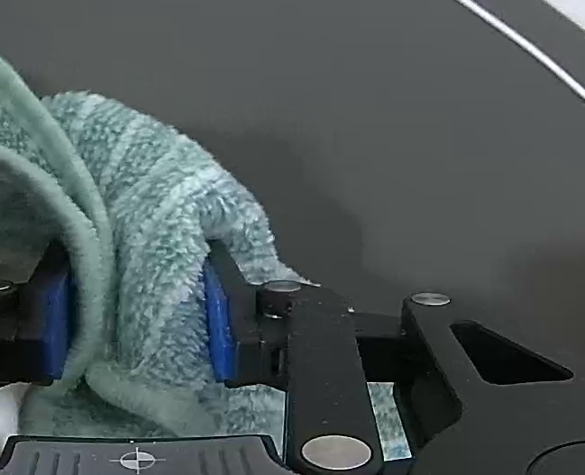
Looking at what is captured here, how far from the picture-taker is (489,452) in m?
0.067

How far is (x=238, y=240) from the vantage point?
0.121 m

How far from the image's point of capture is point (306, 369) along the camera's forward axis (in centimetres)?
8.1

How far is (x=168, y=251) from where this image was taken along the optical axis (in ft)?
0.370

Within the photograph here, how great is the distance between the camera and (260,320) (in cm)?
9.9

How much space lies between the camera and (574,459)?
6.6cm

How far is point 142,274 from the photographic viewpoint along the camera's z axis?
11.1cm

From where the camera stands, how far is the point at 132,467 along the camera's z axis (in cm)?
6.2

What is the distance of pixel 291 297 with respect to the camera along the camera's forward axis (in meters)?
0.098
